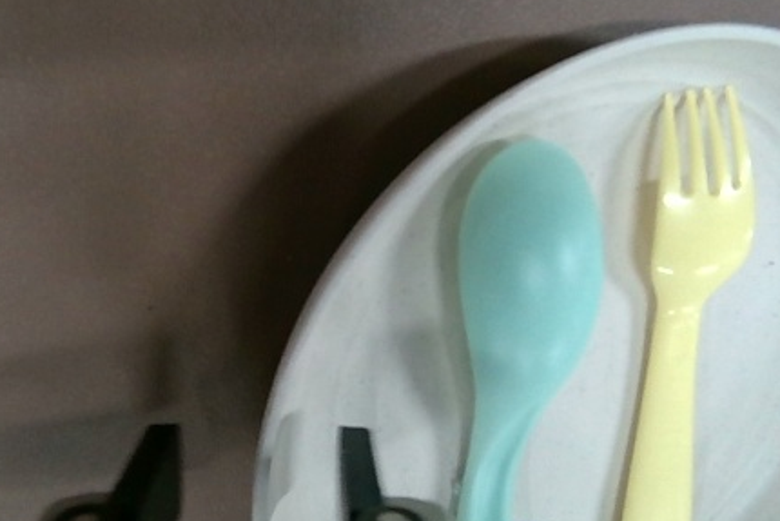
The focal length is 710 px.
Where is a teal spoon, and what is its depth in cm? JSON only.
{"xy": [532, 227], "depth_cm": 15.5}
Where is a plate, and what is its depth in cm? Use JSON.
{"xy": [374, 358], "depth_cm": 17.0}
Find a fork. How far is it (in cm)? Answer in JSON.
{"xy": [704, 215], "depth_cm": 17.3}
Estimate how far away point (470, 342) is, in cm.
16.5
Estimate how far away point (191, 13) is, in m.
0.14
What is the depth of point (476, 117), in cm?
15.0
